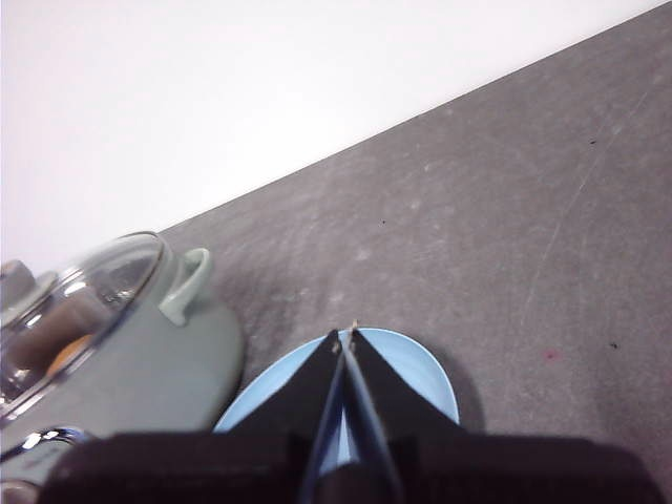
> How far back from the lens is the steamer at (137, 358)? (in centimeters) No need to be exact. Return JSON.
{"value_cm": 34}
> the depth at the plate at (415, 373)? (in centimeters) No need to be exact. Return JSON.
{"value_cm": 34}
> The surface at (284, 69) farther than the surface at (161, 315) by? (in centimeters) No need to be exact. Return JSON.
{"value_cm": 39}
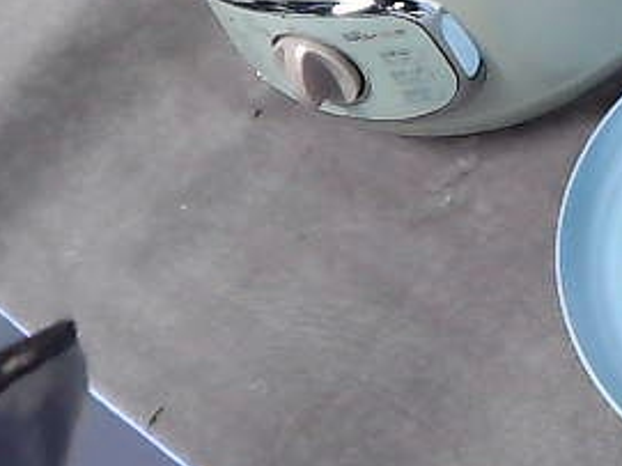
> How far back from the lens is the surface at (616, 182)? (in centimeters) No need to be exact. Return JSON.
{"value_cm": 41}
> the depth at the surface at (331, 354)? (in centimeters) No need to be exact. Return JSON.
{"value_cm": 45}
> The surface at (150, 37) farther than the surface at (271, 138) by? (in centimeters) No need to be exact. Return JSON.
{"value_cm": 8}
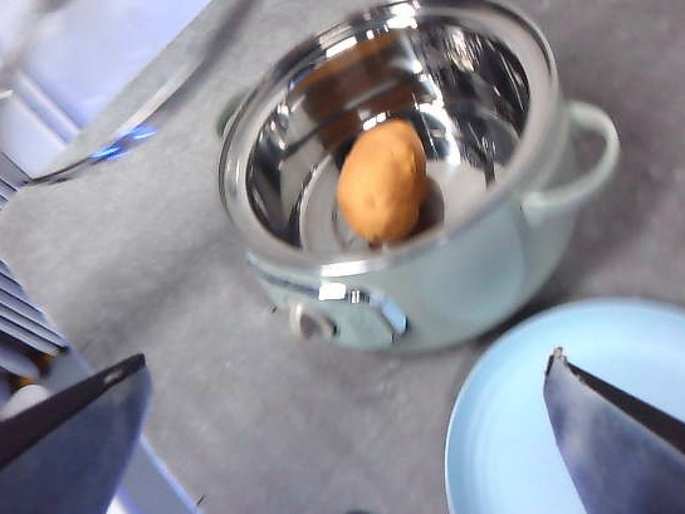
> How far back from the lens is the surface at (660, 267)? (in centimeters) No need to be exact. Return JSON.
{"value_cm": 39}
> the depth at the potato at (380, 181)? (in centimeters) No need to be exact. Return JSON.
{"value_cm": 39}
